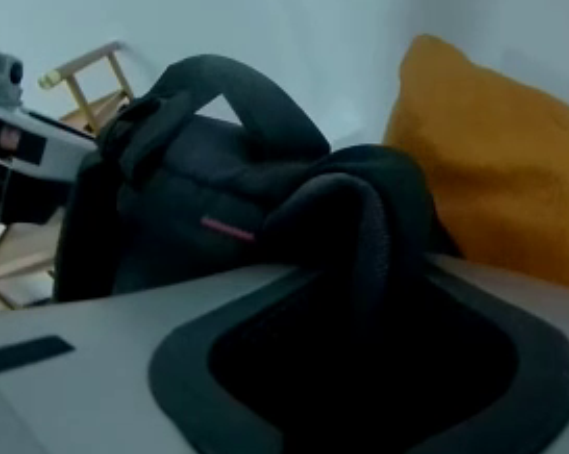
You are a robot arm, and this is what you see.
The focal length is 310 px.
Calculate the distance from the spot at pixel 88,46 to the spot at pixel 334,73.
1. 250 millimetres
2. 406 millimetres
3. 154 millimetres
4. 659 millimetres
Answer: 4. 659 millimetres
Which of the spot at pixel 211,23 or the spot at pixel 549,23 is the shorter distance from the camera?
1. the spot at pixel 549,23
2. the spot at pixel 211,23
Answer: 1. the spot at pixel 549,23
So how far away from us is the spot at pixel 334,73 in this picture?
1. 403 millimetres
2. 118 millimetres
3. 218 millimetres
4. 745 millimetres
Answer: 4. 745 millimetres
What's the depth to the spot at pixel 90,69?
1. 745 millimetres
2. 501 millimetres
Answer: 1. 745 millimetres
